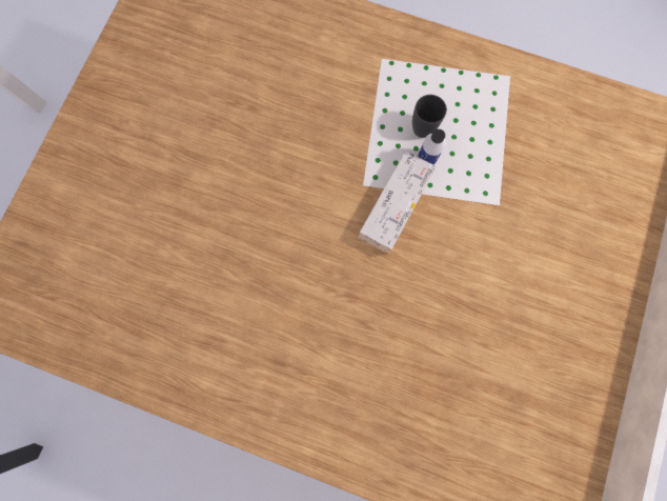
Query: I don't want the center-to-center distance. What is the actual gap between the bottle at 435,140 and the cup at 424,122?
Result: About 2.1 cm
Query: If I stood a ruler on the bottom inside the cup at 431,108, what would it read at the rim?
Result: About 9.2 cm
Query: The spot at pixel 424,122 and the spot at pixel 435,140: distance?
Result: About 7.1 cm
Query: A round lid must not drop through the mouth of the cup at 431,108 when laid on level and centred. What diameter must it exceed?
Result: About 7.0 cm
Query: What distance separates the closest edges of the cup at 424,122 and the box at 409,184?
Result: About 6.5 cm
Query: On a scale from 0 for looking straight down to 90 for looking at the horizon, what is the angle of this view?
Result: About 11 degrees
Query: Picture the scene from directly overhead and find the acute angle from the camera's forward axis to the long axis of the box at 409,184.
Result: About 31 degrees
